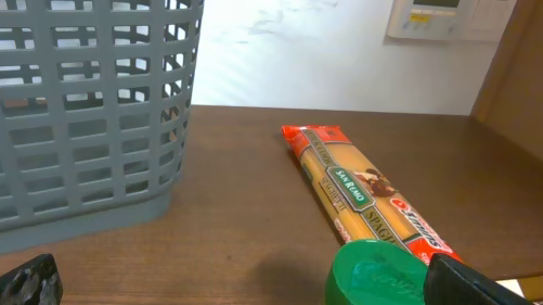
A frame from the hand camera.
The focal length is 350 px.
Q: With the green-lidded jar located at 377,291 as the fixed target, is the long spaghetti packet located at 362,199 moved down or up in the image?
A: down
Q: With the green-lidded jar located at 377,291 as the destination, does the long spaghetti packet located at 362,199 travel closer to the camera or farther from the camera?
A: closer
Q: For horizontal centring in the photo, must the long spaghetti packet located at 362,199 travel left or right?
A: left
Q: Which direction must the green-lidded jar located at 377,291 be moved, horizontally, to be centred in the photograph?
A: left
